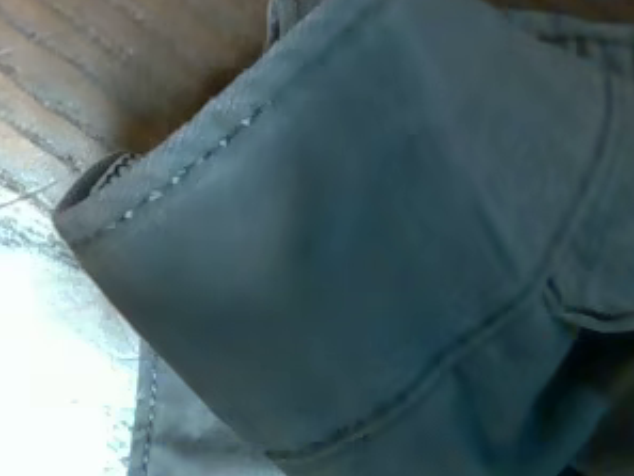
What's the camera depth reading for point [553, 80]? about 12.1 centimetres
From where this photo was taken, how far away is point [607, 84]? about 12.6 centimetres
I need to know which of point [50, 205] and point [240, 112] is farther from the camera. point [50, 205]
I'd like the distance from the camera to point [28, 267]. about 12.8 centimetres
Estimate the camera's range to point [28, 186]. about 12.5 centimetres
